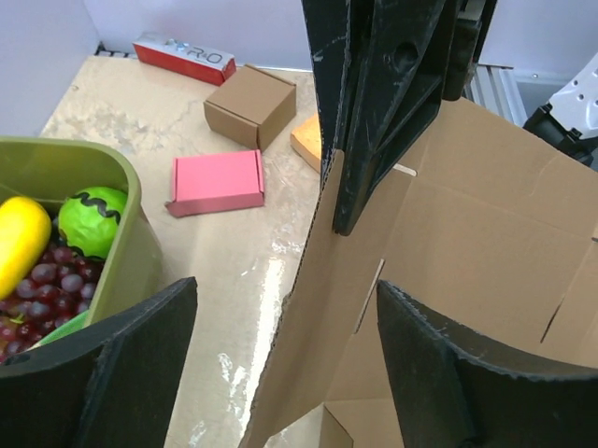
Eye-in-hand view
The approach-axis offset between the TCP and the yellow mango-shaped fruit is 7in.
The lateral offset of the yellow mango-shaped fruit from the gripper fingertips is 11in to the left.
